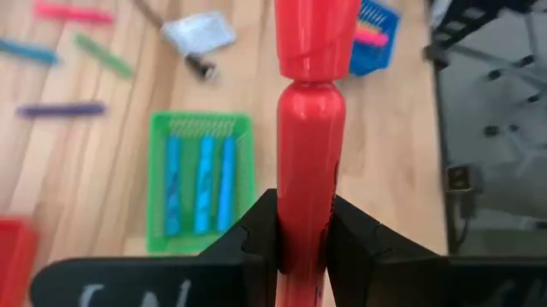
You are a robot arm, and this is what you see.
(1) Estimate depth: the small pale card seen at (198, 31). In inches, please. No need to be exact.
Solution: Roughly 16 in
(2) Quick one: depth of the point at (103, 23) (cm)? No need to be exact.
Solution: Roughly 36 cm
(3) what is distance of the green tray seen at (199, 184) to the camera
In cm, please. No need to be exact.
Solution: Roughly 34 cm
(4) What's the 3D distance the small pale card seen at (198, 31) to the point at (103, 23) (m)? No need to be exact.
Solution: Roughly 0.12 m
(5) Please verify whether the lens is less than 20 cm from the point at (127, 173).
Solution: No
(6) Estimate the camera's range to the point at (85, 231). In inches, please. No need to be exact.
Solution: Roughly 12 in
